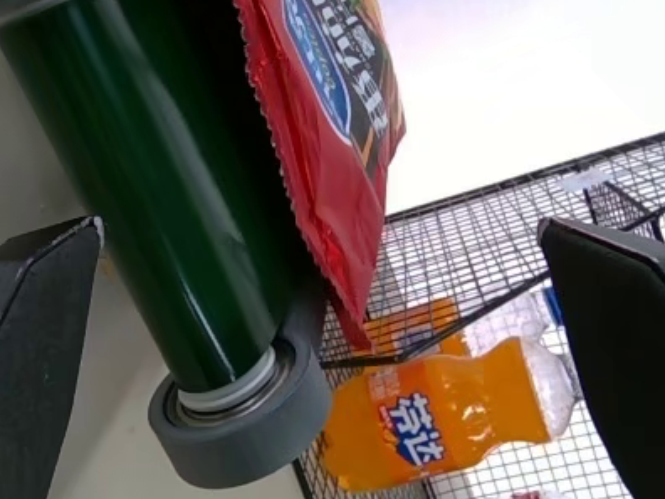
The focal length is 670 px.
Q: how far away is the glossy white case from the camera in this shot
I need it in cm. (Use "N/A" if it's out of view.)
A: N/A
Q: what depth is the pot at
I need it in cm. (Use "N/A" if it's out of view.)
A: N/A
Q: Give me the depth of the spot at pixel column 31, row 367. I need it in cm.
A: 7.5
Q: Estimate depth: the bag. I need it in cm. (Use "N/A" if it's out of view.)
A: 13.8
